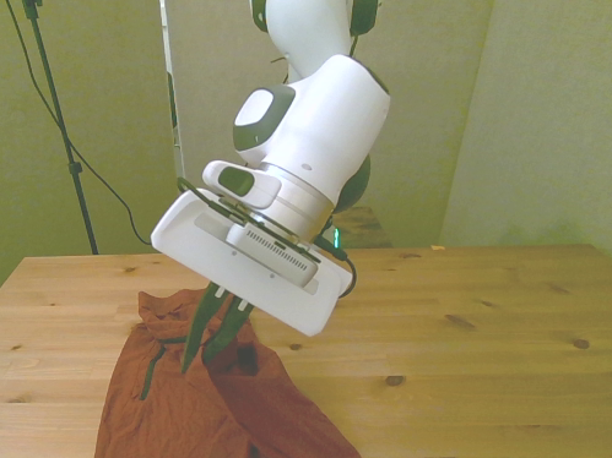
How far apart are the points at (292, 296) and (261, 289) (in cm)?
3.3
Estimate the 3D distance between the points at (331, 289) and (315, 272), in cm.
2.5
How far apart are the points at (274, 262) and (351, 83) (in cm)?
18.1
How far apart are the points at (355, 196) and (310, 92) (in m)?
0.153
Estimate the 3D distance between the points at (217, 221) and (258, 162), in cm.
11.1
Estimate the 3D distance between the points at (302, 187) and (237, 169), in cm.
6.3
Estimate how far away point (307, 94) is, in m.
0.462
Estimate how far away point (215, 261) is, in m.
0.471
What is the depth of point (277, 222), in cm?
44.9
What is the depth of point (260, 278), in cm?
48.1
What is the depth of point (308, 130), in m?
0.446
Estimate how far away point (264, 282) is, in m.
0.482
